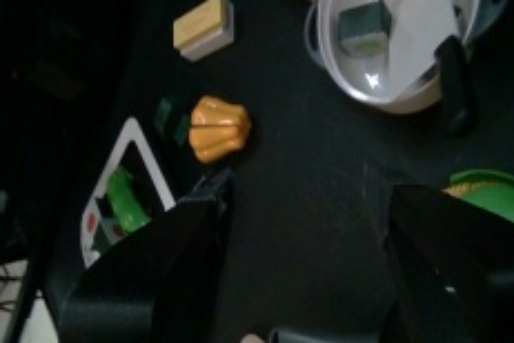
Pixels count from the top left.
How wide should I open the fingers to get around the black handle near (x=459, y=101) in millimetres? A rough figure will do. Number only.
14
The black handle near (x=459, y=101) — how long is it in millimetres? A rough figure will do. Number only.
48
